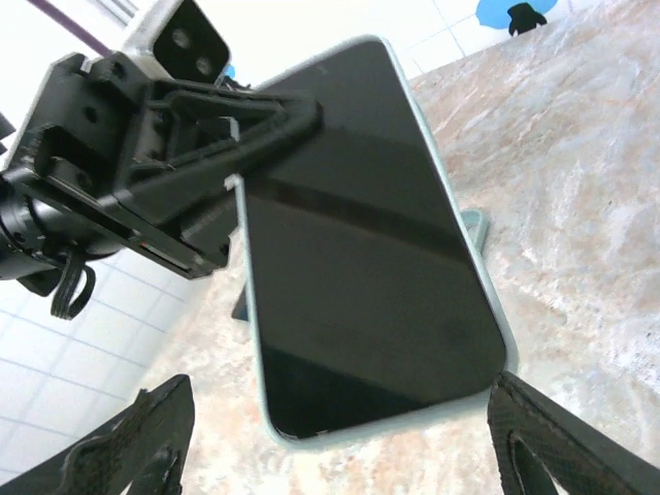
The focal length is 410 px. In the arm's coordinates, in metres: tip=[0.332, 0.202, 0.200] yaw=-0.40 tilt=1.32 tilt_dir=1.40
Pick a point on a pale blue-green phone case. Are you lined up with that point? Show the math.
Pale blue-green phone case: pixel (382, 431)
Going straight down, the gripper lands at: (381, 414)
Gap right in the image ≈ -0.002 m
Gap up in the image ≈ -0.003 m
Image right, in the arm's axes = (cos(yaw), sin(yaw)) = (cos(-0.40), sin(-0.40)) = (0.921, -0.389)
Image up, in the arm's axes = (-sin(yaw), cos(yaw)) = (0.389, 0.921)
Move = gap right × image right + gap up × image up = -0.002 × (0.921, -0.389) + (-0.003) × (0.389, 0.921) = (-0.003, -0.002) m
Target = tip + move = (0.332, 0.202) + (-0.003, -0.002) = (0.329, 0.200) m
Distance to move = √((-0.003)² + (-0.002)²) = 0.004 m
Lined up (within 0.02 m)? 0.004 < 0.02, so yes
